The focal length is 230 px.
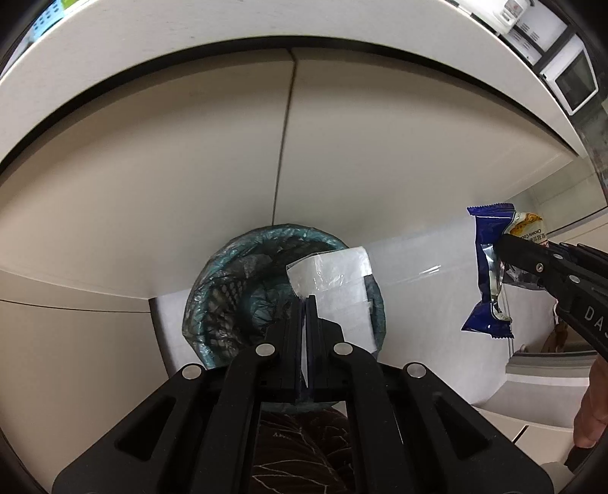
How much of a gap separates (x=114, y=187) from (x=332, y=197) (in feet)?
0.804

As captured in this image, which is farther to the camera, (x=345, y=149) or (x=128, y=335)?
(x=128, y=335)

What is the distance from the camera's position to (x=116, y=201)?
0.497 ft

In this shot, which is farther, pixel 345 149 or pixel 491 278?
pixel 345 149

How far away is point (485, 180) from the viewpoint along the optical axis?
0.383 metres

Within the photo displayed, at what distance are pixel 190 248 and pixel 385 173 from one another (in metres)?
0.292

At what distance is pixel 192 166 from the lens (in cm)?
15.6

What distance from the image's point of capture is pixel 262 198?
24.8cm

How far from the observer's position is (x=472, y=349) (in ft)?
2.936

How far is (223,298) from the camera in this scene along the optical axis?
14.23 inches

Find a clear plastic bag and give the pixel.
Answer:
[334, 281]

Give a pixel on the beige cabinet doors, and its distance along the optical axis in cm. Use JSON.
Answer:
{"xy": [189, 171], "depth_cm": 16.0}

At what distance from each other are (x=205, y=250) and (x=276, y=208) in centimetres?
15.6

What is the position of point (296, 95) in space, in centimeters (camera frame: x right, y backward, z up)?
(-0.3, -12.1, 9.4)

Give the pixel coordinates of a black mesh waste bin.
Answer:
(227, 300)

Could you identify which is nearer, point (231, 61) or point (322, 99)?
point (231, 61)

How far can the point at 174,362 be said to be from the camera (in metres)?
0.679

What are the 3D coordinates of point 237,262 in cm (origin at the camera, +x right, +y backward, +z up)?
(-9.2, -32.6, -1.8)

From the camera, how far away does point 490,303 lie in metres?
0.103

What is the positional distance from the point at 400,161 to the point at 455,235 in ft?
3.360
